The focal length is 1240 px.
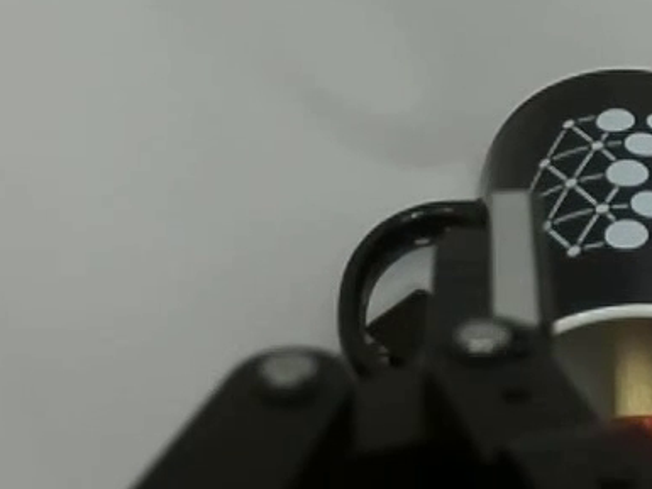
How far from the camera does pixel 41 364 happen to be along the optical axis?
1.529ft

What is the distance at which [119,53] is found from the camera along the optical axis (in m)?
0.37

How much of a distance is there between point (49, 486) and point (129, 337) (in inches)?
3.80

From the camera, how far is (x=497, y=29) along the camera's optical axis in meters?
0.34

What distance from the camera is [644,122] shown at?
317mm

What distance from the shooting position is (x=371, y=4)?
0.34 metres

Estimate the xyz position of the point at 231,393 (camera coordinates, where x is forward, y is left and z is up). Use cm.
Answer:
(12.0, 0.8, -1.4)

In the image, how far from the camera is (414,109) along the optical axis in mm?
367

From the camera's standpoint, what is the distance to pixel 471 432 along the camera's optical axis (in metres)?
0.11

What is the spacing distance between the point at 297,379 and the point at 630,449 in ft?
0.11

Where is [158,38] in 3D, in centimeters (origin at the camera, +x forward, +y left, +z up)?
(36.4, 4.8, 6.0)

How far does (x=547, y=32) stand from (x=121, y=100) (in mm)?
130

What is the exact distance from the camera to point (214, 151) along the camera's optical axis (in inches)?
15.31

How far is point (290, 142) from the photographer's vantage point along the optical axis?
38.3 cm

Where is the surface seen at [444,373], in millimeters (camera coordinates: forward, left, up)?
(123, -12, -13)
